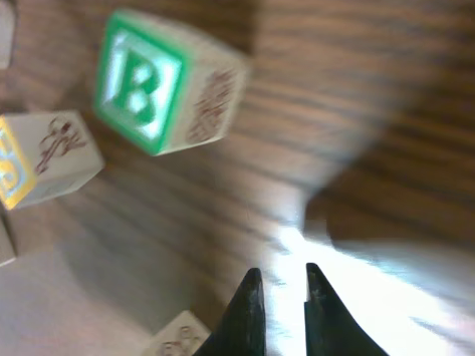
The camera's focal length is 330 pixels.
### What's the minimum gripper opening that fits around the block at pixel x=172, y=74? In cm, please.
The width across the block at pixel x=172, y=74 works out to 4.2 centimeters.

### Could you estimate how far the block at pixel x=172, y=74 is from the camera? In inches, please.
The estimated depth of the block at pixel x=172, y=74 from the camera is 3.2 inches.

